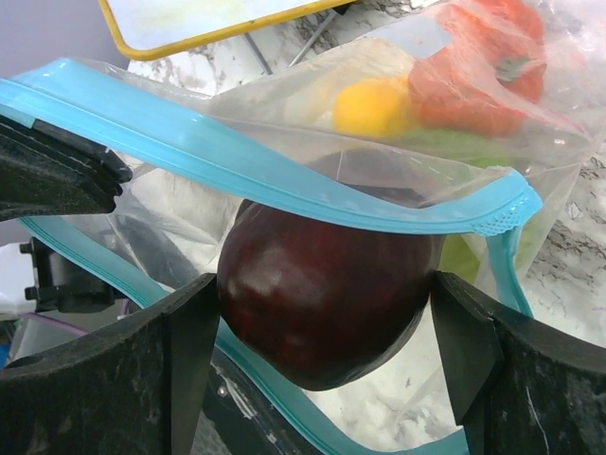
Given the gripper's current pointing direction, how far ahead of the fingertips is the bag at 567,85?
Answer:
6.1 inches along the approach axis.
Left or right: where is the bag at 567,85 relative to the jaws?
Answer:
Confirmed: right.
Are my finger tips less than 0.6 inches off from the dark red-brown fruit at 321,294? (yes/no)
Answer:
no
